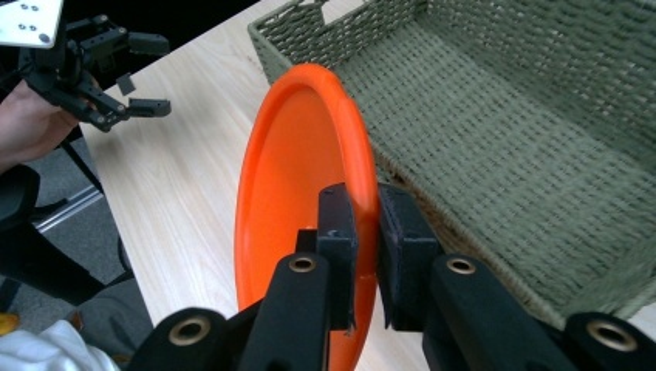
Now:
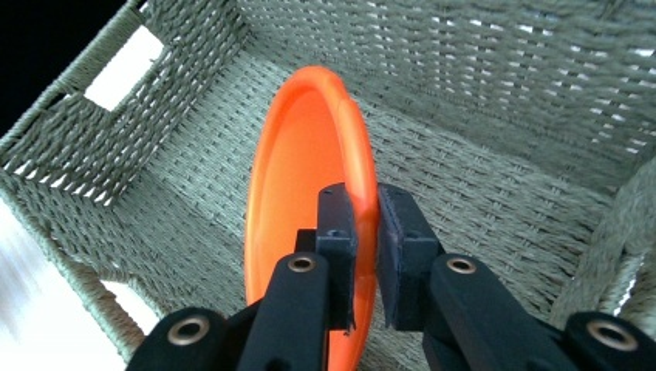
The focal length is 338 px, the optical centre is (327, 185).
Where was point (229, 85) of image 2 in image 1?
[398, 43]
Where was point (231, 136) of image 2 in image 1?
[393, 78]
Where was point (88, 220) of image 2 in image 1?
hidden
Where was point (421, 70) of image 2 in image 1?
[570, 74]
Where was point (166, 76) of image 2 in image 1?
[365, 17]
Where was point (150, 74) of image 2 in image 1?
[358, 11]
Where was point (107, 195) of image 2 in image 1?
hidden
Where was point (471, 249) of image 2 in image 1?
[573, 201]
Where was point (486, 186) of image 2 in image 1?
[595, 165]
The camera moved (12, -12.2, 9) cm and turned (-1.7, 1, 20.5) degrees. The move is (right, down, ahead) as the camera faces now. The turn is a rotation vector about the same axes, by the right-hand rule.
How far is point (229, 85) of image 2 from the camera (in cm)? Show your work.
Same point in image 1: (398, 43)
Lens distortion: small
With the camera's turn undone = (398, 43) rotated by (1.7, -1, -20.5) degrees = (336, 16)
Disparity in x = 336 - 229 = 107 px
Pixels from centre = 336 - 327 = 9 px
Depth = (focal length * move right - pixels from centre * move ahead) / disparity = (338 * 12 - 9 * 9) / 107 = (4056 - 81) / 107 = 3975 / 107 = 37.1 cm
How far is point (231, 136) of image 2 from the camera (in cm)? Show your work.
Same point in image 1: (393, 78)
Lens distortion: small
With the camera's turn undone = (393, 78) rotated by (1.7, -1, -20.5) degrees = (344, 52)
Disparity in x = 344 - 231 = 113 px
Pixels from centre = 344 - 327 = 17 px
Depth = (focal length * move right - pixels from centre * move ahead) / disparity = (338 * 12 - 17 * 9) / 113 = (4056 - 153) / 113 = 3903 / 113 = 34.5 cm
